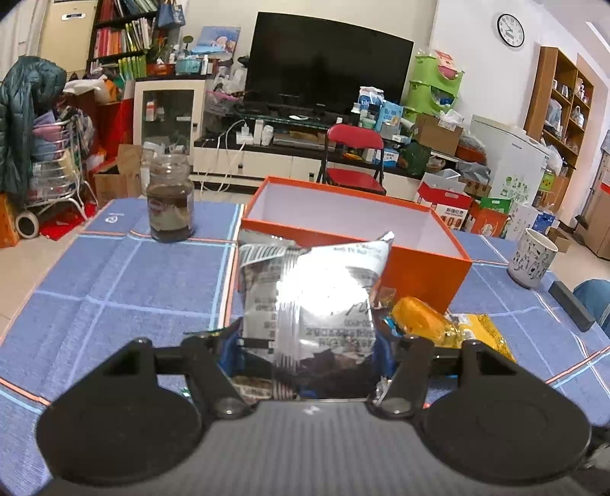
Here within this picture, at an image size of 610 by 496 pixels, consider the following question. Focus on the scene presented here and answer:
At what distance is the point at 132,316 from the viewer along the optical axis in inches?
11.12

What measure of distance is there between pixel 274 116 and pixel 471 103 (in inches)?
65.57

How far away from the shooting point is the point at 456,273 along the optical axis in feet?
1.068

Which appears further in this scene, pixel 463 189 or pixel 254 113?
pixel 463 189

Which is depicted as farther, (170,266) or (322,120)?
(322,120)

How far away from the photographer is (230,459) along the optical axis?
43 millimetres

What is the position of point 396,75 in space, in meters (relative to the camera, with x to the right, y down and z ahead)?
(0.538, -1.167, 1.552)

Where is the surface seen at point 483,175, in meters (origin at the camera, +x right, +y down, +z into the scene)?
(1.154, -0.531, 1.652)

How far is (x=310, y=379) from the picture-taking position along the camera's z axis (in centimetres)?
11.5

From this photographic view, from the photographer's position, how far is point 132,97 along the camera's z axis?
1.308m

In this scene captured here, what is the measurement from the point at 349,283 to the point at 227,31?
2.296 meters

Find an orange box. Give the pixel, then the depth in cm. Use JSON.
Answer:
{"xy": [420, 263], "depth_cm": 32.0}

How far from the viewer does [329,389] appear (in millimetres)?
114

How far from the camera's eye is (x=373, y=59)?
1.496 m

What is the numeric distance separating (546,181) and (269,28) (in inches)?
96.17

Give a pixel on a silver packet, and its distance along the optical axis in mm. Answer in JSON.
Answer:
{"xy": [313, 301], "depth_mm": 129}

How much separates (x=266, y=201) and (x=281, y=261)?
330 mm

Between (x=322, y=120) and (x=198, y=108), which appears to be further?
(x=322, y=120)

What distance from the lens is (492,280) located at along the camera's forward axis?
1.657 feet
